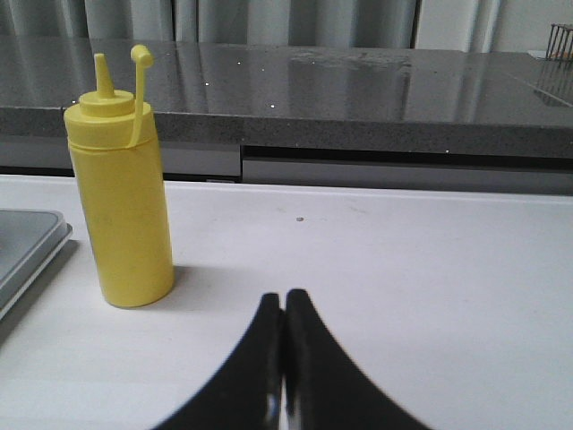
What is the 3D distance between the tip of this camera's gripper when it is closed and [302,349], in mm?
33

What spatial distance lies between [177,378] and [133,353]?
4.3 centimetres

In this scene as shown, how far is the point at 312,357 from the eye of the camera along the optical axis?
81mm

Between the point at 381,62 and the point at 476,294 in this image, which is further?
the point at 381,62

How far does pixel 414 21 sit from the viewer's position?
3.514ft

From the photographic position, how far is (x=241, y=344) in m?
0.086

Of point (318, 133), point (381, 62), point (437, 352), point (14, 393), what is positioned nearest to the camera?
point (14, 393)

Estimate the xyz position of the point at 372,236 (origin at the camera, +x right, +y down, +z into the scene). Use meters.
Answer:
(0.097, 0.035, 0.483)

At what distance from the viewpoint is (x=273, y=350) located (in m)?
0.084

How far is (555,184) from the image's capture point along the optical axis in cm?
58.3

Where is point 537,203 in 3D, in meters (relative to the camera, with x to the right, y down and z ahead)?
(0.318, -0.001, 0.558)

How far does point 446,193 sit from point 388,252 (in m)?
0.176

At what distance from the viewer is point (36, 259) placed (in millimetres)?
382

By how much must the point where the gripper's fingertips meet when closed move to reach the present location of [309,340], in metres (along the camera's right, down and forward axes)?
(0.002, -0.005, -0.030)

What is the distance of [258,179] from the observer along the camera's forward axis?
1.988 ft

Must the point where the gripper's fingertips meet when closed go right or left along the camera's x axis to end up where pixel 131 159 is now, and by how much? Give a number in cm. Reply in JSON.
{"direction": "left", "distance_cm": 11.1}

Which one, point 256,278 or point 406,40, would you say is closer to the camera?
point 256,278

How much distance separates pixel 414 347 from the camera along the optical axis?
0.341 m

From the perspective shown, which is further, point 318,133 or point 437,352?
point 318,133

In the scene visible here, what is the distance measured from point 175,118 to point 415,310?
1.199 feet

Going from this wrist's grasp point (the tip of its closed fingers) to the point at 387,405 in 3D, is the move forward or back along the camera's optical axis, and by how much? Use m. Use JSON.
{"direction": "back", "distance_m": 0.050}

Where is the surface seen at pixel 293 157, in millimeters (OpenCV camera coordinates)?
(13, -64, 596)

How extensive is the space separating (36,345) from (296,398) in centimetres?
32.2

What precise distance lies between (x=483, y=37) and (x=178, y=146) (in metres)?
0.823

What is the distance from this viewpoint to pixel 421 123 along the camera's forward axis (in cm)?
54.2

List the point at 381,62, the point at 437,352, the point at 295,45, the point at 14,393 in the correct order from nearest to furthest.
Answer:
1. the point at 14,393
2. the point at 437,352
3. the point at 381,62
4. the point at 295,45

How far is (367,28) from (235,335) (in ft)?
3.126
